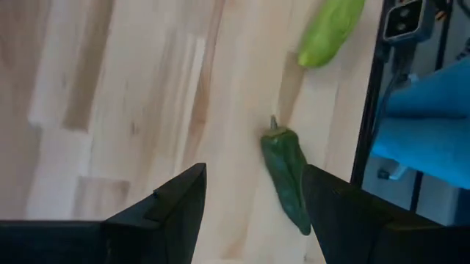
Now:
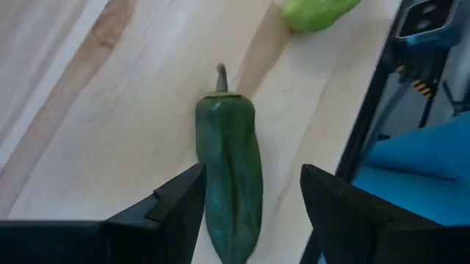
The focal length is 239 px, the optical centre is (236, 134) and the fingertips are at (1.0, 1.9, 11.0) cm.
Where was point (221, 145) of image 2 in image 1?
[284, 162]
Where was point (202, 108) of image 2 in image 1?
[266, 142]
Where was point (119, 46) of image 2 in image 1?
[208, 119]
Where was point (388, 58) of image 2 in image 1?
[380, 54]
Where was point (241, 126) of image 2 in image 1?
[292, 149]
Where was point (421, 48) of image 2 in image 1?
[403, 44]
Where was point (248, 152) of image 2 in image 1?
[300, 161]
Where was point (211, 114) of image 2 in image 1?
[273, 146]
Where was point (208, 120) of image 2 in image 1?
[274, 150]
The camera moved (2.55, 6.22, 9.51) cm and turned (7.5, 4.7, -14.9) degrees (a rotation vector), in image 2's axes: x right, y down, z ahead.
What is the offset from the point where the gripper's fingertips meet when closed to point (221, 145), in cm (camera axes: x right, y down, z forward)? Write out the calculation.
Same point in image 1: (284, 162)
Lens distortion: small
Corrected for the turn = (284, 162) rotated by (-7.5, -4.7, 14.9) degrees = (252, 203)
Shift in y = 203 − 145 = 58 px
Pixels from centre = 203 − 134 = 69 px
Depth = (focal length × move down − pixels from centre × move ahead) / shift = (239 × 6.22 − 69 × 9.51) / 58 = (1486.58 − 656.19) / 58 = 830.39 / 58 = 14.3 cm
Right of the camera = (x − centre x) × depth / focal length = (221 − 236) × 14.3 / 239 = -0.9 cm
Down from the camera = (y − centre y) × depth / focal length = (145 − 134) × 14.3 / 239 = 0.7 cm
Offset = (right, down, depth) − fingertips = (-0.9, 0.7, 14.3) − (1.0, 1.9, 11.0) = (-1.9, -1.2, 3.3) cm
Between the fingers? no
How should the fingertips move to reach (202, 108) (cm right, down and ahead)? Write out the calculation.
Same point in image 1: (266, 142)
Lens distortion: small
Corrected for the turn = (266, 142) rotated by (-7.5, -4.7, 14.9) degrees = (240, 178)
Shift in y = 178 − 108 = 70 px
Pixels from centre = 178 − 134 = 44 px
Depth = (focal length × move down − pixels from centre × move ahead) / shift = (239 × 6.22 − 44 × 9.51) / 70 = (1486.58 − 418.44) / 70 = 1068.14 / 70 = 15.3 cm
Right of the camera = (x − centre x) × depth / focal length = (202 − 236) × 15.3 / 239 = -2.2 cm
Down from the camera = (y − centre y) × depth / focal length = (108 − 134) × 15.3 / 239 = -1.7 cm
Offset = (right, down, depth) − fingertips = (-2.2, -1.7, 15.3) − (1.0, 1.9, 11.0) = (-3.2, -3.6, 4.3) cm
Between the fingers? no
